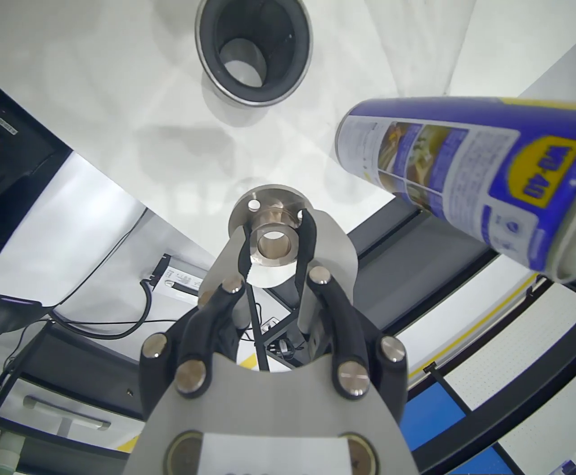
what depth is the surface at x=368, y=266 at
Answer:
Depth: 55.6cm.
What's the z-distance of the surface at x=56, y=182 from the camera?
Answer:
Its depth is about 36.5cm.
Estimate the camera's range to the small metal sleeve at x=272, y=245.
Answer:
About 13.5cm from the camera.
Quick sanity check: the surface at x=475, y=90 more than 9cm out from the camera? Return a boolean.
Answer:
True
